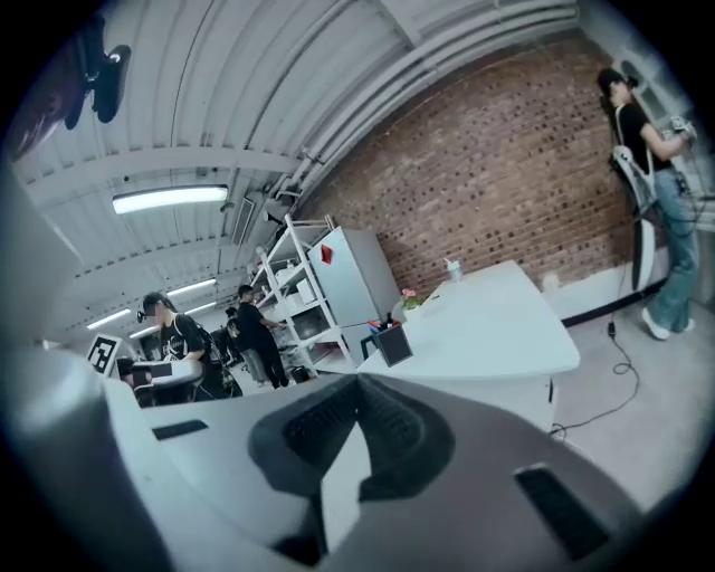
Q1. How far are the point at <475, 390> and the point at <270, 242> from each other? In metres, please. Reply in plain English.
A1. The distance is about 3.76 meters.

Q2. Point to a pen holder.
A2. <394, 344>

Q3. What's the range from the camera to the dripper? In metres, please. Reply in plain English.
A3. I can't tell, because I don't see any dripper.

